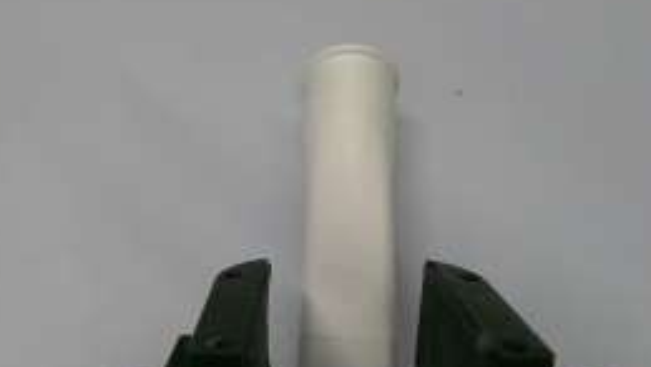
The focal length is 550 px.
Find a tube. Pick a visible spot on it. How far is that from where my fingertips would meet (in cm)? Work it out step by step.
Where the fingertips would meet: pixel (333, 295), depth ≈ 11.2 cm
Tube: pixel (345, 227), depth ≈ 9.9 cm
Forward = object depth - fingertip depth = 9.9 - 11.2 = -1.3 cm
Right of the fingertips ≈ 0.1 cm
Down from the fingertips ≈ -1.3 cm
Distance = √(forward² + right² + down²) = √((-1.3)² + 0.1² + (-1.3)²) = 1.8 cm
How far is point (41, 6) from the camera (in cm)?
19.5
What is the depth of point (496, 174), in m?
0.15
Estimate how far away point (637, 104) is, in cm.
16.1
